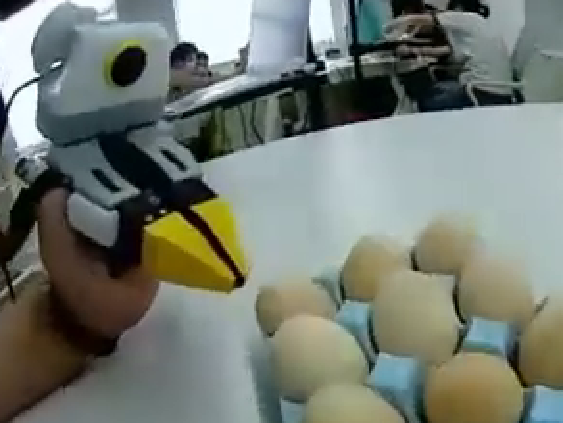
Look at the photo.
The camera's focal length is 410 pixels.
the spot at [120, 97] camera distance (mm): 213
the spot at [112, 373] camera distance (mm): 260
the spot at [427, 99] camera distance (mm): 2131
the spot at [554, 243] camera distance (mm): 263
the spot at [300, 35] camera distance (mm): 719
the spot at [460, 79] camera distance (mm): 2082
